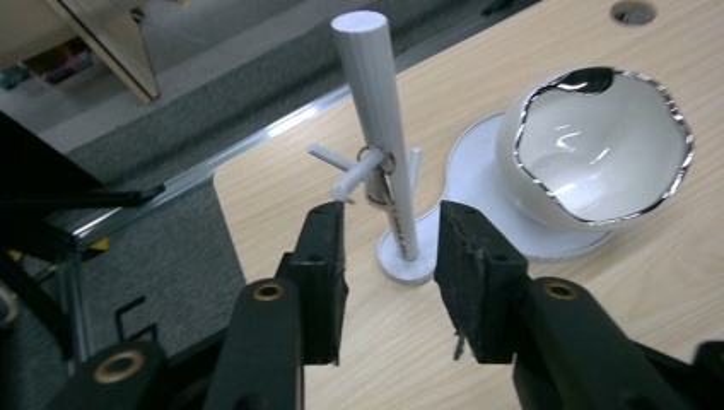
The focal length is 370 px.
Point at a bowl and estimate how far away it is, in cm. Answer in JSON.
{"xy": [595, 142], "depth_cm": 33.0}
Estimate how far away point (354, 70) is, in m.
0.148
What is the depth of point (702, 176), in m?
0.347
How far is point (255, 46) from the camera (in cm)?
155.9
